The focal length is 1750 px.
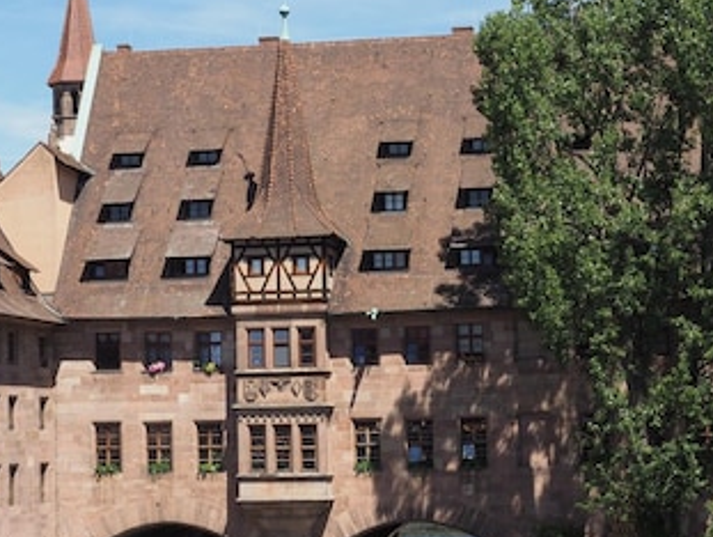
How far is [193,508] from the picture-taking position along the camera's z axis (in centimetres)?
5868

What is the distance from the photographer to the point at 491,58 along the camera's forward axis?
53.6 metres

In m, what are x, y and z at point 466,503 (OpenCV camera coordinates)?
(3.56, 7.60, 56.56)

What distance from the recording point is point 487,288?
186ft

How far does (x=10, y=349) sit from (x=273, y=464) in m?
9.67

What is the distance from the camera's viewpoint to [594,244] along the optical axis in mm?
50417

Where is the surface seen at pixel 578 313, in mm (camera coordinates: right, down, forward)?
(6447, 1298, 50862)

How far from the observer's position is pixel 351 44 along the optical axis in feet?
215

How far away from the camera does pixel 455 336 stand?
57130 millimetres

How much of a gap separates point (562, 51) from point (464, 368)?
10943 mm

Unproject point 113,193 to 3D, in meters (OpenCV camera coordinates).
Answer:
(-8.77, -2.69, 62.94)

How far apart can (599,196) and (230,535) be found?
1733 cm

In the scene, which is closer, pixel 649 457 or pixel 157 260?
pixel 649 457

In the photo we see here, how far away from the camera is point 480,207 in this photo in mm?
58840

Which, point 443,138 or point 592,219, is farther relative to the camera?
point 443,138

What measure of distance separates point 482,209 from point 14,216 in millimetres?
16801

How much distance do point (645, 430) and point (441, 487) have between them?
29.1 feet

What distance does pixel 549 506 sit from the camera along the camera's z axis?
2201 inches

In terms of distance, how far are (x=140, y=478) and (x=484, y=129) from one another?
54.5ft

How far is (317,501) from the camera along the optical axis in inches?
2222
